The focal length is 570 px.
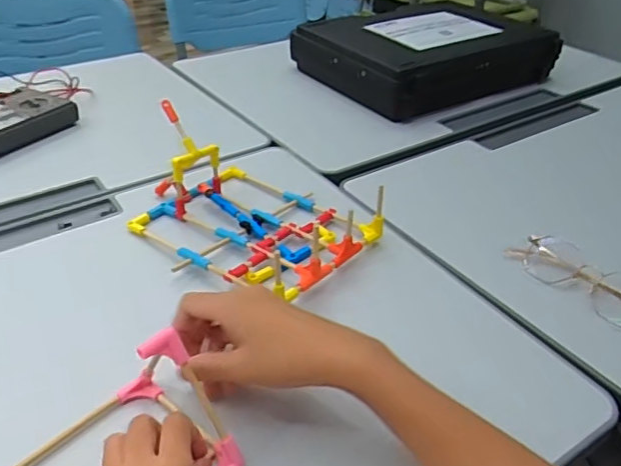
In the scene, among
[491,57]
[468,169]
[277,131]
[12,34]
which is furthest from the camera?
[12,34]

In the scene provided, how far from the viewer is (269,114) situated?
100.2cm

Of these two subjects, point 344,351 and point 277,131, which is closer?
point 344,351

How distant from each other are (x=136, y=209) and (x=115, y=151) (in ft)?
0.604

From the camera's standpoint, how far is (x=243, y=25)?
1.721m

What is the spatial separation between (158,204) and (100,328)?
16.9 centimetres

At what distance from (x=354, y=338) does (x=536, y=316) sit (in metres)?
0.381

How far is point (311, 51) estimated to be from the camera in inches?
36.97

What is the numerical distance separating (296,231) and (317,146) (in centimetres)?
41.3

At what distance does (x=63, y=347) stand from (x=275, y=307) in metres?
0.223

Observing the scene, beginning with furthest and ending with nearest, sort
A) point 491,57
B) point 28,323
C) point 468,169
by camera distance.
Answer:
point 491,57 > point 468,169 > point 28,323

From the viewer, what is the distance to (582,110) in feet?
2.922

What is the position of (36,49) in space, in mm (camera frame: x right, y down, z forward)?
(-644, -431, 1329)

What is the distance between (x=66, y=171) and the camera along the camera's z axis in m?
0.737

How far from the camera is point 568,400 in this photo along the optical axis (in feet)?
1.404

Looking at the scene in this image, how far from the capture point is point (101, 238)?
1.937 feet

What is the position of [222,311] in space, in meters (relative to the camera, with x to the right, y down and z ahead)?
(-0.060, 0.054, 0.393)

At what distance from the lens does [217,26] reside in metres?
1.683

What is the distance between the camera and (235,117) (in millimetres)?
815

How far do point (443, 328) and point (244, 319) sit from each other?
193mm

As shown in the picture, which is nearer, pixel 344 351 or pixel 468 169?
pixel 344 351

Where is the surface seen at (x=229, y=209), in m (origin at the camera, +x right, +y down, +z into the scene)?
(-0.087, -0.025, 0.610)
